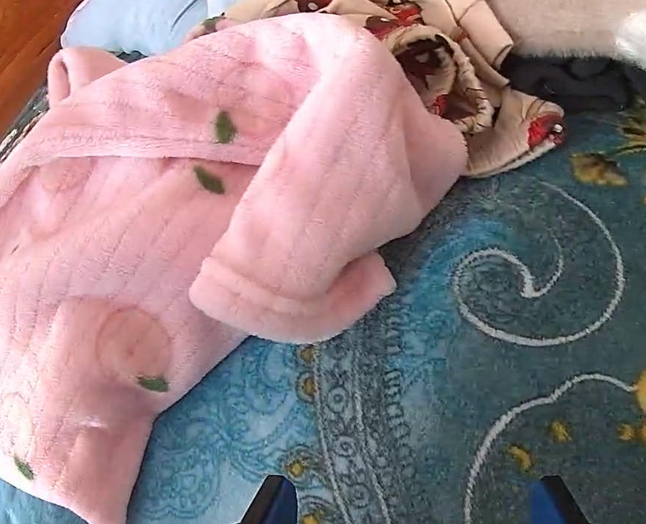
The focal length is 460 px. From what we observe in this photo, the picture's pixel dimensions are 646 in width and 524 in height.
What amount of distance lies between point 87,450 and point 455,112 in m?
0.265

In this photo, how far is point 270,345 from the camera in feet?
0.776

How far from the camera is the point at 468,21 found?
0.709 ft

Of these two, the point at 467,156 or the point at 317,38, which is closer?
the point at 317,38

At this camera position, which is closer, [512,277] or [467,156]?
[512,277]

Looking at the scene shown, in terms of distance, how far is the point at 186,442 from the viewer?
0.744 ft

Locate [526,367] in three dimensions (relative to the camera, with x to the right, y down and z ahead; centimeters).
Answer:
(8.6, 4.3, 17.6)

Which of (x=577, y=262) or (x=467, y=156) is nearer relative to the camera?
(x=577, y=262)

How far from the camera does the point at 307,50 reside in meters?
0.194

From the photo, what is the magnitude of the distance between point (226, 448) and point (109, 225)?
0.403 ft

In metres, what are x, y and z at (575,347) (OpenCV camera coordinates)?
(0.108, 0.034, 0.171)

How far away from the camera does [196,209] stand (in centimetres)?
19.5

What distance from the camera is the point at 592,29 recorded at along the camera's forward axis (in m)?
0.182

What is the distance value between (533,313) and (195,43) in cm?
20.8

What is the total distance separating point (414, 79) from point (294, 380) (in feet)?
0.597

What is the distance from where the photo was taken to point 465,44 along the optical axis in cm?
22.5

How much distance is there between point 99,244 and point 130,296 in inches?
1.16

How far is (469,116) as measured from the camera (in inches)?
8.75

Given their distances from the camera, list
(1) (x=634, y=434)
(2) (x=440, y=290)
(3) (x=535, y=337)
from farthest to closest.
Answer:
(2) (x=440, y=290) > (3) (x=535, y=337) > (1) (x=634, y=434)

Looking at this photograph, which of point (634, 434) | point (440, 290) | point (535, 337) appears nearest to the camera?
point (634, 434)

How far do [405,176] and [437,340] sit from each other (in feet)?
0.247

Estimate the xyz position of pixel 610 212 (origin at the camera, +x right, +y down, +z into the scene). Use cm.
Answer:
(14.2, -3.2, 19.8)

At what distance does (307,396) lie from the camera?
0.692ft
